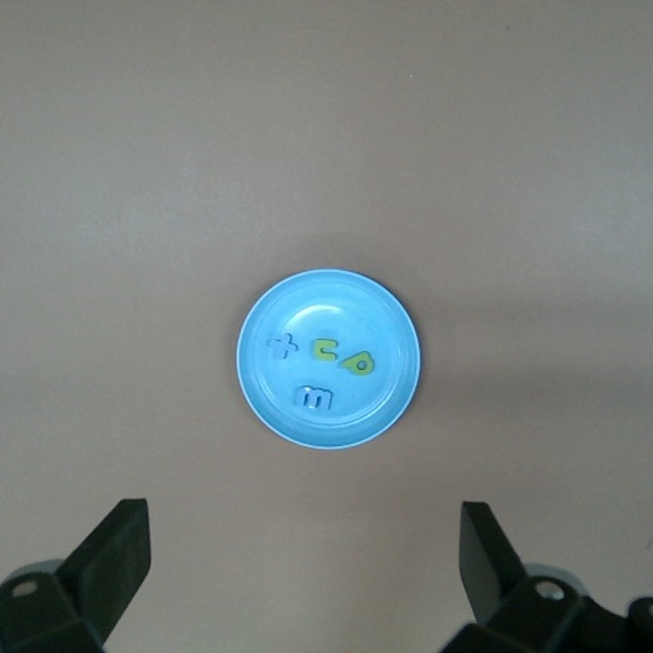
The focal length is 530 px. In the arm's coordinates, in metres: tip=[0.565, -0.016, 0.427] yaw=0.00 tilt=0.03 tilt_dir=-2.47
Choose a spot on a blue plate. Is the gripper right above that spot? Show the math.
Blue plate: at (328, 354)
Where the gripper would land: (338, 346)
Offset right in the picture ≈ -0.011 m
Offset up in the picture ≈ -0.009 m
Picture right, in the arm's axes = (cos(yaw), sin(yaw)) = (cos(0.00), sin(0.00)) = (1.000, 0.000)
Picture up, in the arm's axes = (-sin(yaw), cos(yaw)) = (0.000, 1.000)
Move = offset right × picture right + offset up × picture up = -0.011 × (1.000, 0.000) + (-0.009) × (0.000, 1.000) = (-0.011, -0.009) m
Goal = tip + move = (0.565, -0.016) + (-0.011, -0.009) = (0.554, -0.025) m
Distance to move = √((-0.011)² + (-0.009)²) = 0.014 m
Lined up (within 0.02 m)? 0.014 < 0.02, so yes
